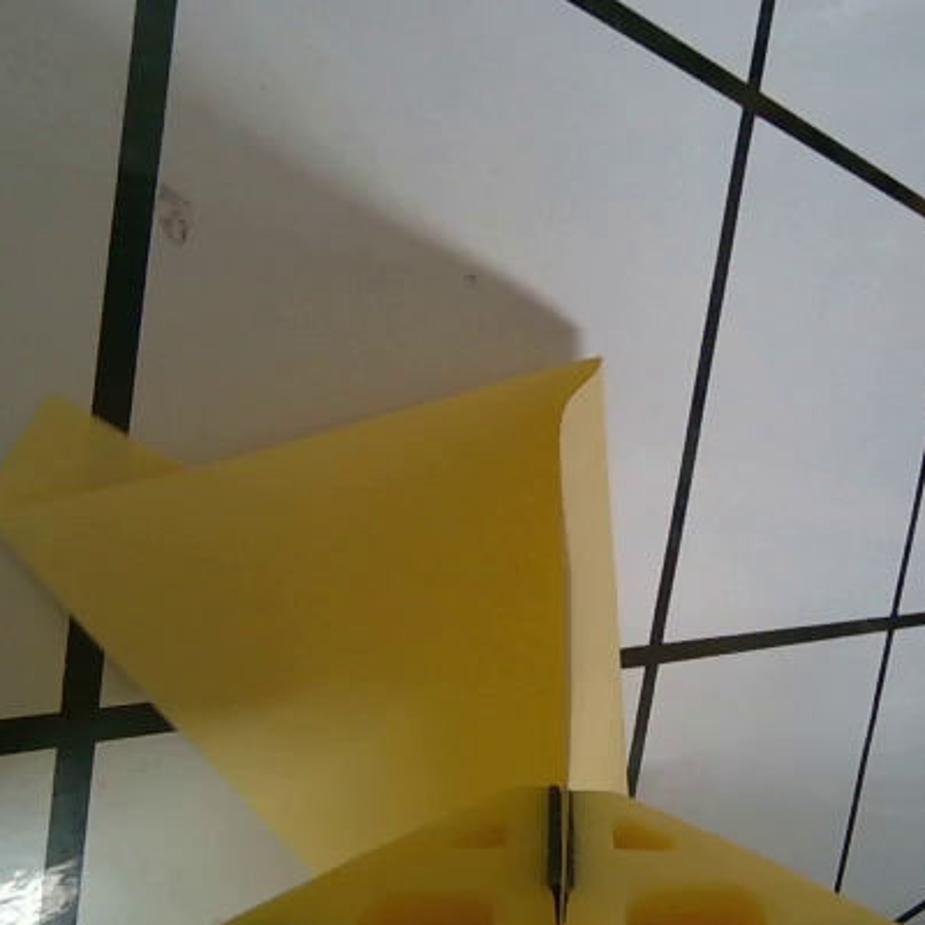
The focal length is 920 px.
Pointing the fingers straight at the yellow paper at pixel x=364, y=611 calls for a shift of 2.4 cm left and 1.0 cm up.
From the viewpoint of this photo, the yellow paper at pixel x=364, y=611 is 11.3 cm away.
